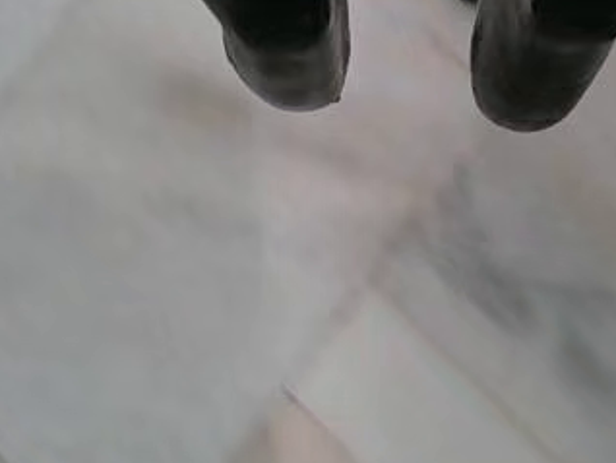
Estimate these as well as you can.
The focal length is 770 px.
(1) Range to the point at (376, 64)? In m, please.
Solution: The image puts the point at (376, 64) at a depth of 0.568 m.
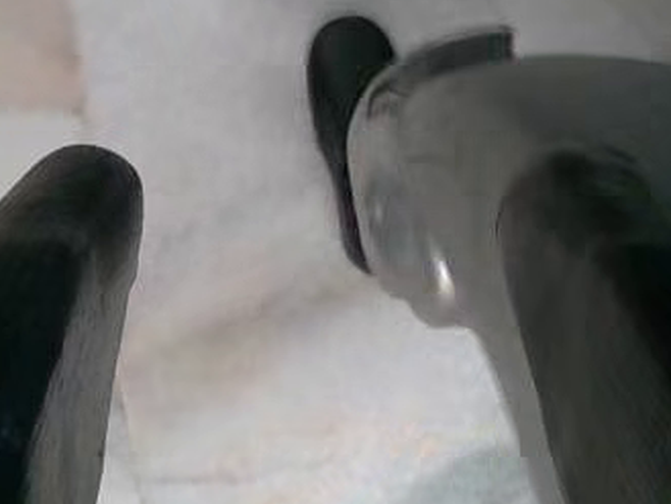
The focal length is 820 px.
(2) Range to the point at (388, 209)? In m, please.
Solution: The image puts the point at (388, 209) at a depth of 0.313 m.
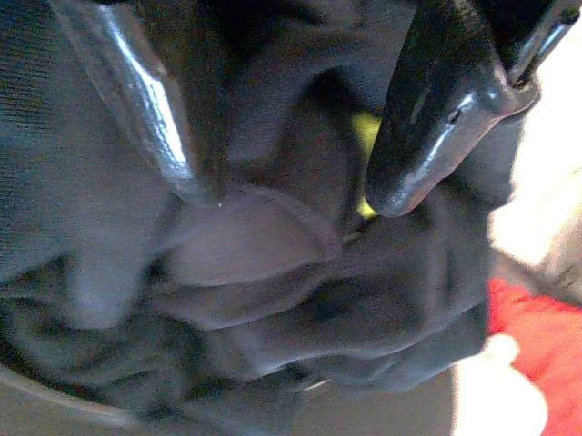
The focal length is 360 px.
(3) Range to the point at (48, 191)? In m, please.
Solution: The image puts the point at (48, 191) at a depth of 0.096 m.
